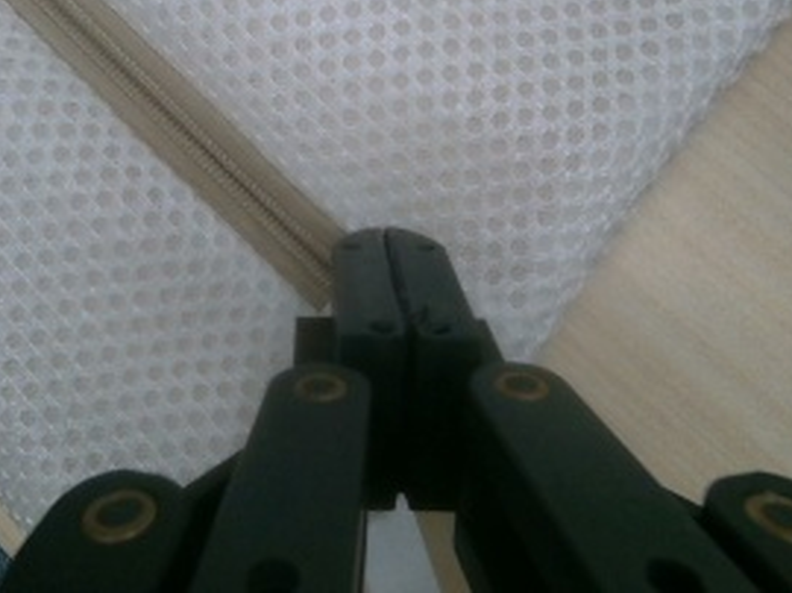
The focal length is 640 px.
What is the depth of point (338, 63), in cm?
11.5
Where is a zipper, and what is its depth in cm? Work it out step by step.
Pixel: (154, 101)
Edge pixels: (107, 102), (154, 53)
Span in pixels = √((154 − 107)² + (102 − 53)²) = 68 px
Actual span ≈ 1.3 cm
Depth = focal length × actual span / span in pixels = 640 × 1.3 / 68 = 12.2 cm
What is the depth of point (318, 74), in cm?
11.5
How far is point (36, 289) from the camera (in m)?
0.109
